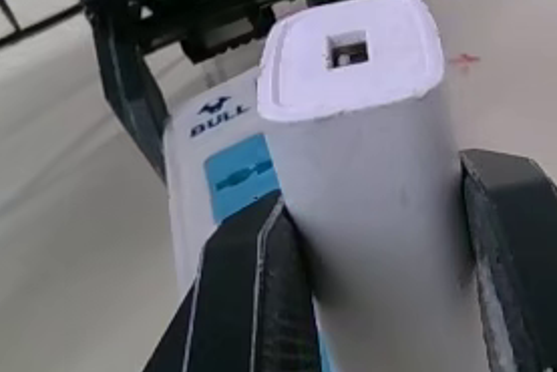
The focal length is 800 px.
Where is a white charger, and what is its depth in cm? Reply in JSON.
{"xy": [350, 71], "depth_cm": 9.1}
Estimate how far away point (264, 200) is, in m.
0.097
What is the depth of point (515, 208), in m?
0.079
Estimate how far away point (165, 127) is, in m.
0.234
